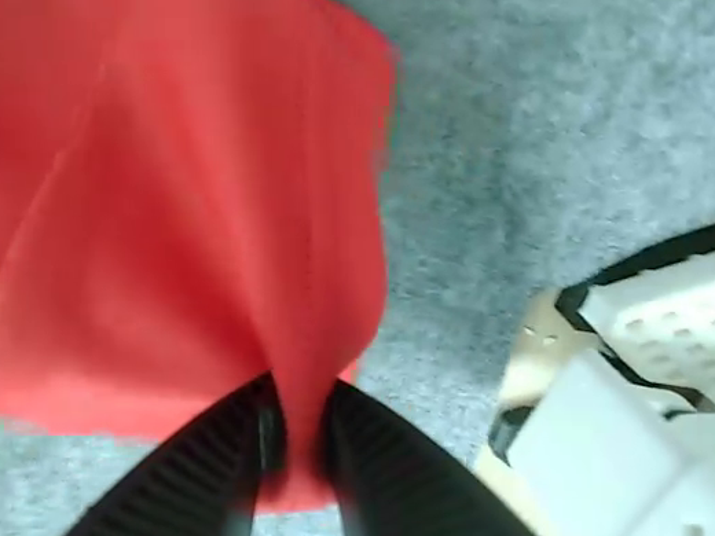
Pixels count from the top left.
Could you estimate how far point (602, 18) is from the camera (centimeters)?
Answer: ~15.8cm
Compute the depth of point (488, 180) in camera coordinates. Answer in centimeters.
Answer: ~17.1cm
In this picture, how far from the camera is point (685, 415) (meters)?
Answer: ~0.169m
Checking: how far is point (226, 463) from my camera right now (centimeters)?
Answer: ~10.1cm
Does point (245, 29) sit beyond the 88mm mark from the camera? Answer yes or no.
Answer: yes
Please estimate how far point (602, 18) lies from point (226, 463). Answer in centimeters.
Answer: ~13.7cm
